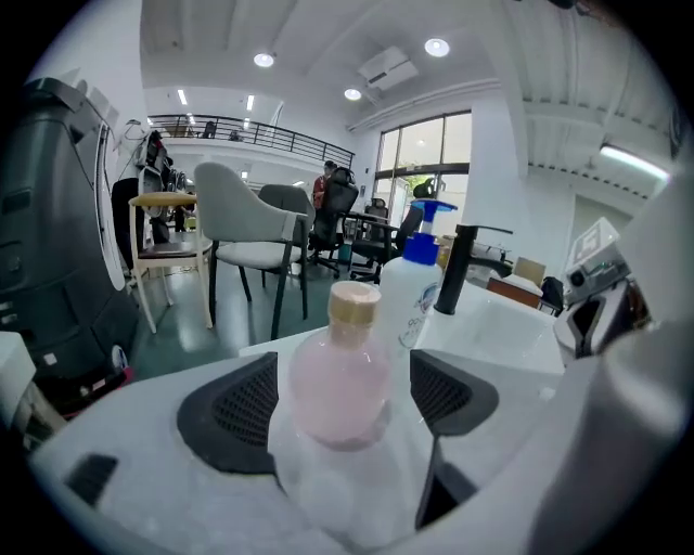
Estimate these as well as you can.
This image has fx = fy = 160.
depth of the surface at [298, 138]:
4.64 m.
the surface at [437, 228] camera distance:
4.24 m.
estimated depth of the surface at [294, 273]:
1.74 m.
